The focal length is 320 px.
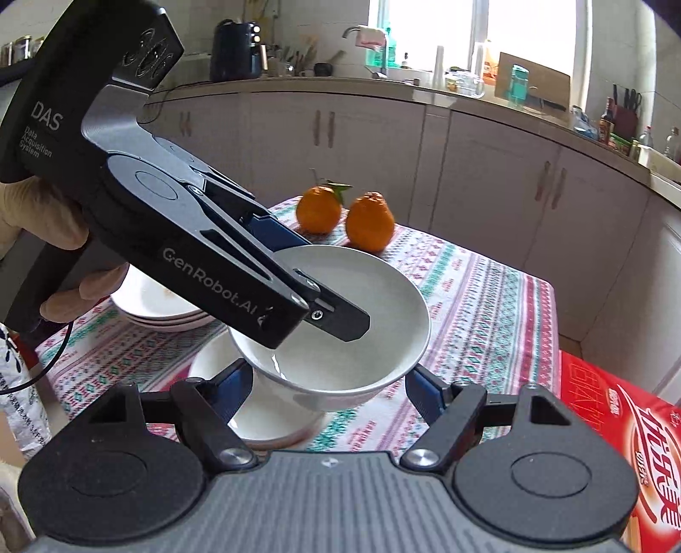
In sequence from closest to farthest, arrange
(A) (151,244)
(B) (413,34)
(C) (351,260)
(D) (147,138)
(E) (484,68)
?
(A) (151,244), (D) (147,138), (C) (351,260), (E) (484,68), (B) (413,34)

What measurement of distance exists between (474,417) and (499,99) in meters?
1.438

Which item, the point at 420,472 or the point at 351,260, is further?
the point at 351,260

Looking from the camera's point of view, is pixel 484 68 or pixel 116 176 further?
pixel 484 68

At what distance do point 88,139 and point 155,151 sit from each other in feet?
0.156

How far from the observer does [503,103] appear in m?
0.987

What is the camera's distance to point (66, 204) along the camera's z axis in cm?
8.2

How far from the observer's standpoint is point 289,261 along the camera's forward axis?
202mm

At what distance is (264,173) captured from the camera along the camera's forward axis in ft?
4.423

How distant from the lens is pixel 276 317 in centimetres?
9.5

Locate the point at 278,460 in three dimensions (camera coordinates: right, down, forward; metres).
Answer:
(-0.010, 0.033, 0.056)

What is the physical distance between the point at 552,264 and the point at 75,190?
1226mm

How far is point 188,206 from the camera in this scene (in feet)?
0.308

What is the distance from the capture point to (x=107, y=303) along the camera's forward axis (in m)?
0.361

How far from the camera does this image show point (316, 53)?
1349mm

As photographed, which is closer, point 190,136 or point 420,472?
point 420,472

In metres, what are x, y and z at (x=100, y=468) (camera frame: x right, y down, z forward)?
(-0.044, 0.034, 0.042)

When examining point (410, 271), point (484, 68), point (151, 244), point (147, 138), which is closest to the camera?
point (151, 244)

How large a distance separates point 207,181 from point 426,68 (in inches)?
62.76

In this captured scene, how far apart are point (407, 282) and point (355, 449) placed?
15.6 centimetres

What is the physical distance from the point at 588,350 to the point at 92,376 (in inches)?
55.19

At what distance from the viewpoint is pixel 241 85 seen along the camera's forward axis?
1.132 meters

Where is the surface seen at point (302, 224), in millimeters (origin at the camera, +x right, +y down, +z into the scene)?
(-47, -117, 540)
